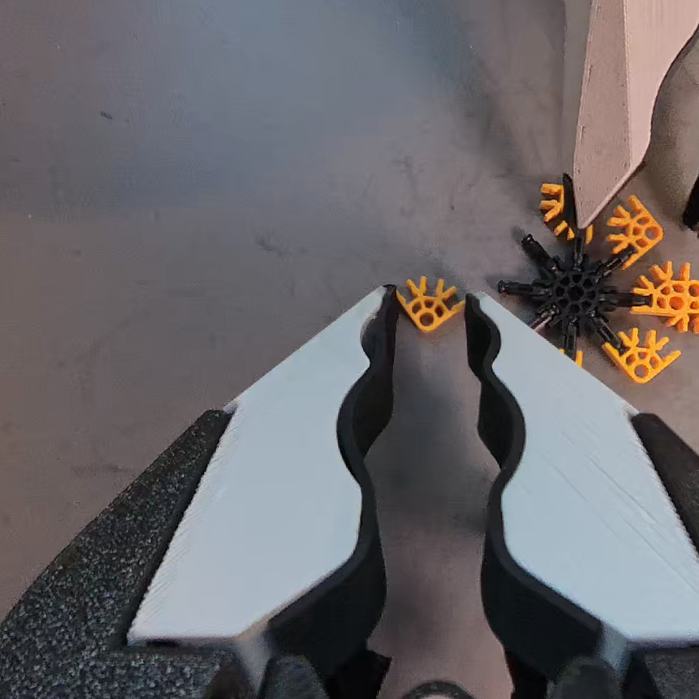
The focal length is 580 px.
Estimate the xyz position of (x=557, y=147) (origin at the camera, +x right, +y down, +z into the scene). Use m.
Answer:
(0.060, -0.057, 0.157)

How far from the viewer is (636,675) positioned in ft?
0.19

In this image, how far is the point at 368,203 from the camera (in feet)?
0.53

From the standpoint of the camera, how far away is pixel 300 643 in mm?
67

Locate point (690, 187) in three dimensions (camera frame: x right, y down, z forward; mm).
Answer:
(98, -46, 152)

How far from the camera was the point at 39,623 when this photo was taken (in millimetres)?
70

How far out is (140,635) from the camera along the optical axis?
0.221 feet

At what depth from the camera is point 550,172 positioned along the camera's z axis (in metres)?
0.16

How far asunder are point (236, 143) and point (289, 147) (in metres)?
0.01

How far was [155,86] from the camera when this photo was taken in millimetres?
169

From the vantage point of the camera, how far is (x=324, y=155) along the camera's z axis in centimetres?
16.3

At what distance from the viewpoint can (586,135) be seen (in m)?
0.12

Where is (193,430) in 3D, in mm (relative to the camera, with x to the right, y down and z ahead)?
(-24, 13, 98)
